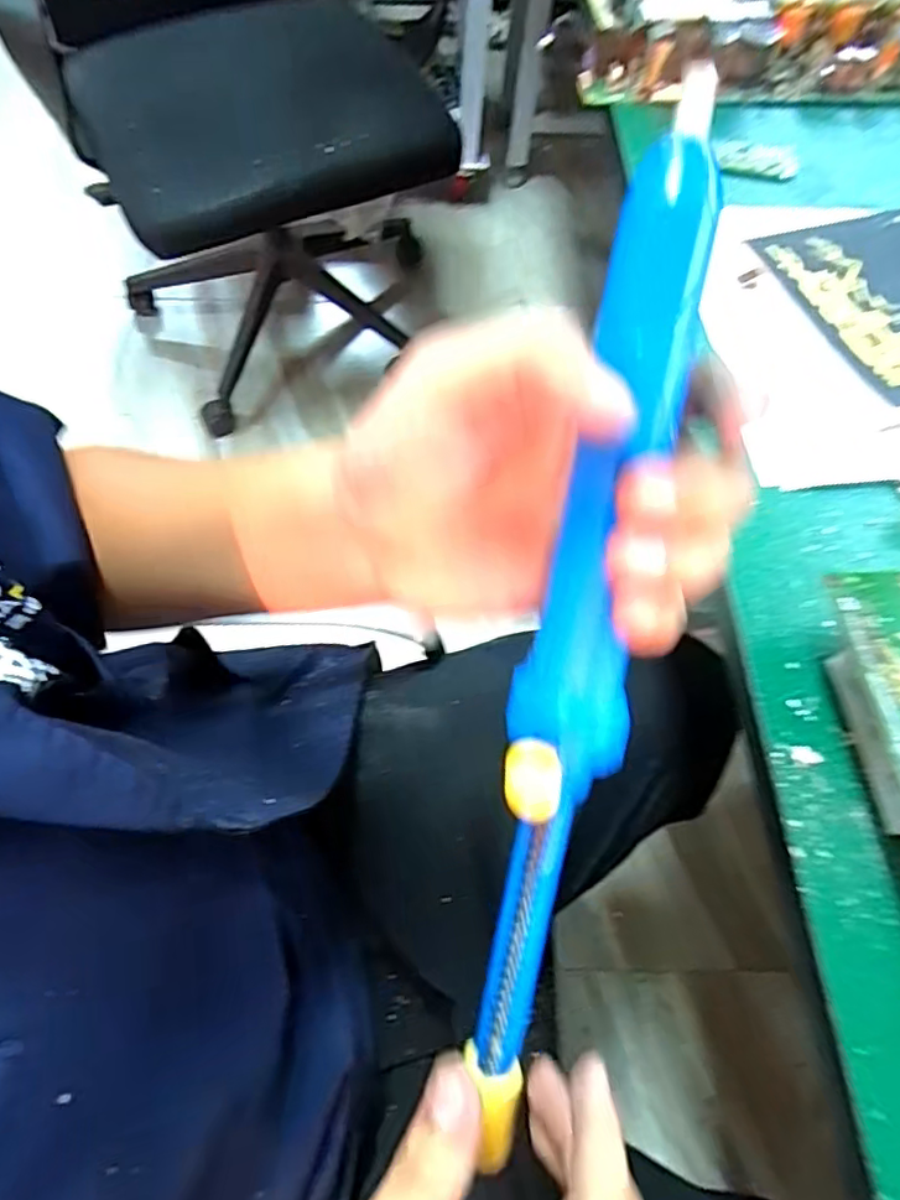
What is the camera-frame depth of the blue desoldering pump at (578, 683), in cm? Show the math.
Edge pixels: (683, 81), (487, 1174)
Physical size across the view ~ 31.6 cm
Size in pixels = sqrt((683 - 487)**2 + (1174 - 81)**2) = 1110 px
Focal length ~ 710 px
Distance = focal length * physical size / size in pixels = 710 * 31.6 / 1110 = 20.2 cm
